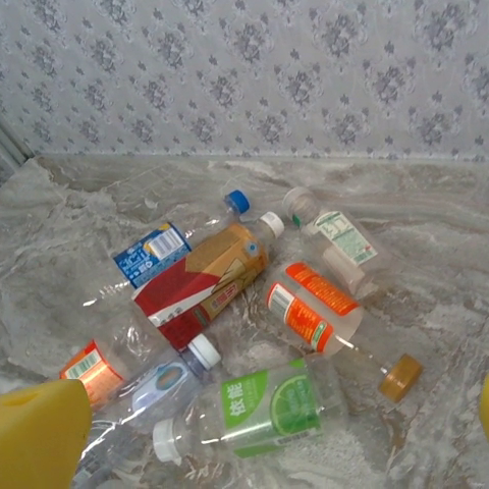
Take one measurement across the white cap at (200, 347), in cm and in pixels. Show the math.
True span ≈ 3.2 cm
Opposite edges: (193, 338), (215, 364)
Apparent span = √((215 - 193)² + (364 - 338)²) = 34 px
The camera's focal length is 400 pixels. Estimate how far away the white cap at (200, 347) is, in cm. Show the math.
Distance = focal length × true span / apparent span = 400 × 3.2 / 34 = 37.6 cm
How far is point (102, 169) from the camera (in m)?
0.684
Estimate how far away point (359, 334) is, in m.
0.394
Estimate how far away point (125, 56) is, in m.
0.567
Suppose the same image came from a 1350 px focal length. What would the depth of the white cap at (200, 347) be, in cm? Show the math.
Distance = focal length × true span / apparent span = 1350 × 3.2 / 34 = 127.1 cm
